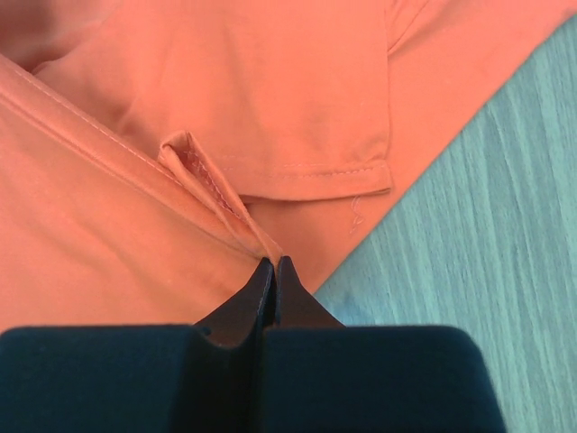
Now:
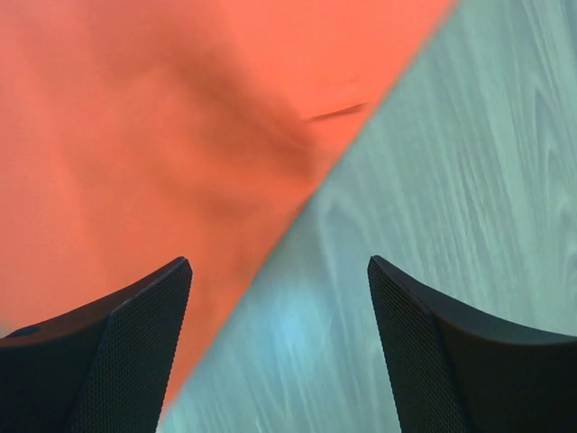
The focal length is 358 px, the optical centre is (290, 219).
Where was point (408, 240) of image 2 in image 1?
hidden
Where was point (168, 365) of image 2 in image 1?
on the gripper
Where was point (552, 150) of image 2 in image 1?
out of view
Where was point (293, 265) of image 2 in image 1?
hidden
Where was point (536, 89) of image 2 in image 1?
out of view
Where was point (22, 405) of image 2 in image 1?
on the gripper
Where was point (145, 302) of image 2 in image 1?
on the gripper
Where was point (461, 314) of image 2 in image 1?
on the gripper
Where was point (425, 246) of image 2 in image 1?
hidden
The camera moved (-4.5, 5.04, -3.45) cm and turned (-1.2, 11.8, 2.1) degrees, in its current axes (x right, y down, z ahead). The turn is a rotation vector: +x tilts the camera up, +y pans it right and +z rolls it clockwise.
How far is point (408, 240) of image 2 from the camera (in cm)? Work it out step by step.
In image 1: hidden, so can't triangulate
Depth by eye ≈ 24.9 cm
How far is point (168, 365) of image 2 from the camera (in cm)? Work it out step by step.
In image 1: it moves with the camera, so can't triangulate
Depth by eye ≈ 12.3 cm
